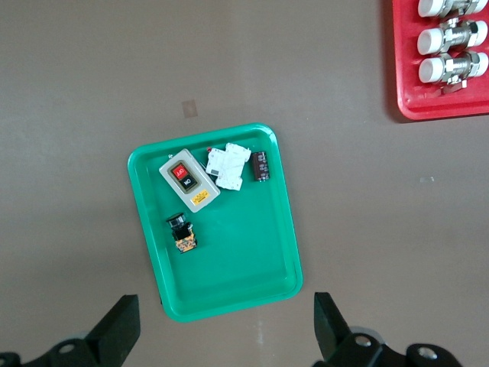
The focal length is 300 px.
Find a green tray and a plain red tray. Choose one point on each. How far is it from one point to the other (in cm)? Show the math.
Green tray: pixel (243, 265), depth ≈ 56.7 cm
Plain red tray: pixel (420, 101), depth ≈ 55.6 cm
Gap across the image ≈ 45.9 cm
Depth gap = 56.7 - 55.6 = 1.1 cm
Distance = √(gap across the image² + depth gap²) = √(45.9² + 1.1²) = 45.9 cm
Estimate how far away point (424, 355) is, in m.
0.09
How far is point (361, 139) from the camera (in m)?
0.56
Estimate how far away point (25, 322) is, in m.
0.55
